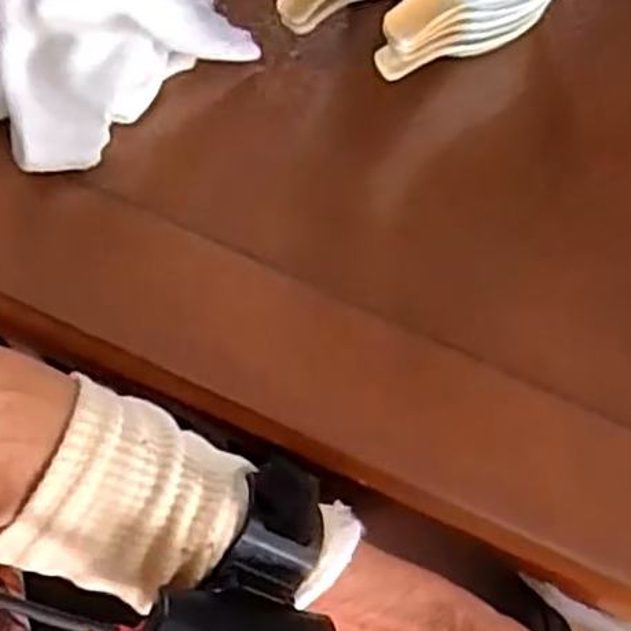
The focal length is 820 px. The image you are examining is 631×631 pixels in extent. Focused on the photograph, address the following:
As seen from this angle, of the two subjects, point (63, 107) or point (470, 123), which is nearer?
point (63, 107)

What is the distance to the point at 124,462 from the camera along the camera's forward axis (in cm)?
29.0

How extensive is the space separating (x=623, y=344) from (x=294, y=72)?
218 millimetres

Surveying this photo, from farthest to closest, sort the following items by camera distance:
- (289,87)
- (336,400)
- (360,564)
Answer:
1. (289,87)
2. (336,400)
3. (360,564)

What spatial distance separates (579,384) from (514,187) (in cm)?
10.9

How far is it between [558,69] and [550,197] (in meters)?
0.072

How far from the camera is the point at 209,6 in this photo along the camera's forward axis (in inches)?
17.77

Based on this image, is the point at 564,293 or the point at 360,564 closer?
the point at 360,564

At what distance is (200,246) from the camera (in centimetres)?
41.0

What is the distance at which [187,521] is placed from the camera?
0.295m

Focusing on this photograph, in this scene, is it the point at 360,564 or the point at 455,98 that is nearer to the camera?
the point at 360,564

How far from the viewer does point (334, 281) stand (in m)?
0.405

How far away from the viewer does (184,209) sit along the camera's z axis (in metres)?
0.419

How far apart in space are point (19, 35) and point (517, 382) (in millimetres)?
275

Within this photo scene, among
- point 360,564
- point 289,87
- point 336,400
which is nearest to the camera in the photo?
point 360,564

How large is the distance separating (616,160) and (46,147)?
0.289 m

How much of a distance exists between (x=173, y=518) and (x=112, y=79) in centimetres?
21.4

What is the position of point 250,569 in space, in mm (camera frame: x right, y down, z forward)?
(-25, 98, 302)

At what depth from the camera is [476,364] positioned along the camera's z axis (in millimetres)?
393

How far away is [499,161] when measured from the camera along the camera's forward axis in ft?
1.439

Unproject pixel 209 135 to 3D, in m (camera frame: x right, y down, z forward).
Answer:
(-0.054, -0.088, 0.440)

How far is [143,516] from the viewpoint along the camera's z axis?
290 millimetres

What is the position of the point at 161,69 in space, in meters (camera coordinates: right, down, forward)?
(-0.075, -0.117, 0.428)
